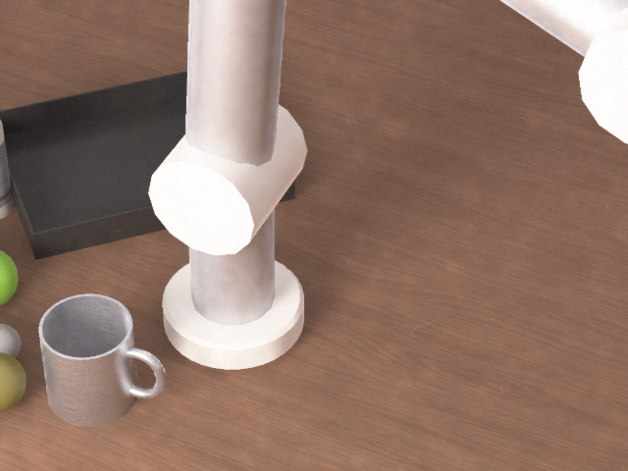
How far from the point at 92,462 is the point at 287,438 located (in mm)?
184

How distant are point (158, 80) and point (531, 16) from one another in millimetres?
781

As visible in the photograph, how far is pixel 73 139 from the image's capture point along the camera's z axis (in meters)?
2.021

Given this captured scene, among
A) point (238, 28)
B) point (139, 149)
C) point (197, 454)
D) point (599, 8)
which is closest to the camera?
point (599, 8)

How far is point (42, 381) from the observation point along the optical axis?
1.750 metres

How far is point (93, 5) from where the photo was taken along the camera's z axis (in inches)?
87.42

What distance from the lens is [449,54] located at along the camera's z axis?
215.0 cm

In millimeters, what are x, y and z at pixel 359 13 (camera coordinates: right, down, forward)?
(56, -273, 2211)

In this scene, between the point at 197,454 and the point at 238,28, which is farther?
the point at 197,454

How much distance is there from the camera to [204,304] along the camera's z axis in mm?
1753

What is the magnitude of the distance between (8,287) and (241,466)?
0.314 m

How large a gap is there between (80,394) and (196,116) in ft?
0.945

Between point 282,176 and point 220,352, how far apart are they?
7.72 inches

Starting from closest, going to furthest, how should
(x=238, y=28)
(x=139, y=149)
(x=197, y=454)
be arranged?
(x=238, y=28)
(x=197, y=454)
(x=139, y=149)

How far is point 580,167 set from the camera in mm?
1995

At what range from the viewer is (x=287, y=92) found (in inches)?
82.37

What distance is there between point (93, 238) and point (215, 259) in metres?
0.230

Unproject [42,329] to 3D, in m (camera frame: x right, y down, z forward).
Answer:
(-0.253, 0.087, 1.680)

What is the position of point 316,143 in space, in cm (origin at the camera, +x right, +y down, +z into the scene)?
(0.3, -10.3, 202.3)

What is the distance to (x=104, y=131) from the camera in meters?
2.031

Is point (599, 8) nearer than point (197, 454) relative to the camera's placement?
Yes

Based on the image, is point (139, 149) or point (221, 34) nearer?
point (221, 34)

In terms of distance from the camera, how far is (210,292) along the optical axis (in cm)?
173.6
